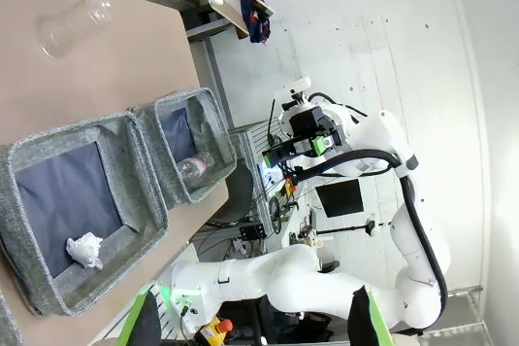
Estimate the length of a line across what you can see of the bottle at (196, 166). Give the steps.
Real size ≈ 5.3 cm
Edges: (191, 156), (202, 177)
Size in pixels = √((202 − 191)² + (177 − 156)²) = 24 px
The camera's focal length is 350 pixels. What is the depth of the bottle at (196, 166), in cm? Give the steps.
Distance = focal length × real size ÷ size in pixels = 350 × 5.3 ÷ 24 = 77.3 cm
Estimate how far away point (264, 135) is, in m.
2.217
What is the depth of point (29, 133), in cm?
43.7
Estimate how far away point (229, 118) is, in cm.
365.7
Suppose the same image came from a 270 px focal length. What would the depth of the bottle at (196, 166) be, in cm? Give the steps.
Distance = focal length × real size ÷ size in pixels = 270 × 5.3 ÷ 24 = 59.6 cm
